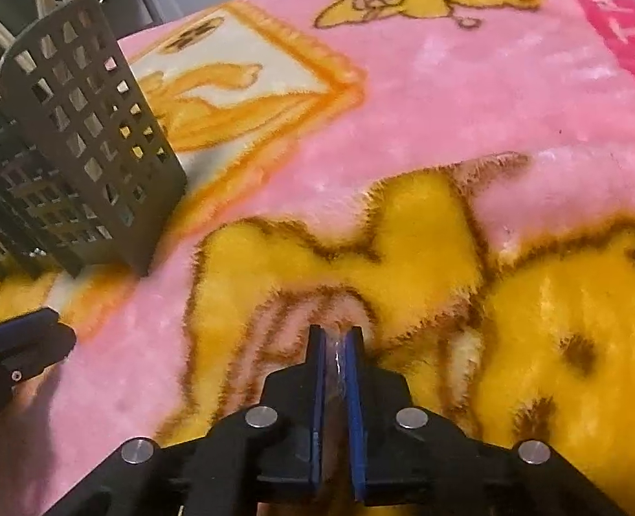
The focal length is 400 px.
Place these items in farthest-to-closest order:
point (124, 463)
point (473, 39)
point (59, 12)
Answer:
point (473, 39), point (59, 12), point (124, 463)

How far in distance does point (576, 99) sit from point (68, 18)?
0.815 ft

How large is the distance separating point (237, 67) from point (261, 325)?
23.9cm

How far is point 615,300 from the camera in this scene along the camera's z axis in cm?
10.5

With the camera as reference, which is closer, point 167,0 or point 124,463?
point 124,463

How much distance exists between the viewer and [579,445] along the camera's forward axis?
3.34 inches

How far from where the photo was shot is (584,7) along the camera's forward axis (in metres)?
0.22

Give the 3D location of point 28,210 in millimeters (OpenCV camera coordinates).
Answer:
(-147, -22, 162)

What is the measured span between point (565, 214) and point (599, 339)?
48 millimetres

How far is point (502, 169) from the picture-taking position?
13.5cm

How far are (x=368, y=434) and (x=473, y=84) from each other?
0.623ft

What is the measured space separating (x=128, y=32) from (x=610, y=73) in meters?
1.77

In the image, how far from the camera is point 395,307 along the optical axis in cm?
13.2

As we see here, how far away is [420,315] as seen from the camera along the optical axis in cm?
12.7

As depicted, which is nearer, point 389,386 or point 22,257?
point 389,386

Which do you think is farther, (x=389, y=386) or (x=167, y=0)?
(x=167, y=0)

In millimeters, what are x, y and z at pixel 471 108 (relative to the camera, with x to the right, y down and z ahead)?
(77, -75, 180)

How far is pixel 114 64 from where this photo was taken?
6.27 inches

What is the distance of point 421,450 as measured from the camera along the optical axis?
73 mm

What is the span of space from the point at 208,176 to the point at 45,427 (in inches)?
6.22

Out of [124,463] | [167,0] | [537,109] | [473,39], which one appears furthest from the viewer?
[167,0]

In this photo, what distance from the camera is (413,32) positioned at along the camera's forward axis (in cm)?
25.0

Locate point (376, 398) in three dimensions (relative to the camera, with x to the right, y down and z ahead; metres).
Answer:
(0.014, 0.033, 0.089)
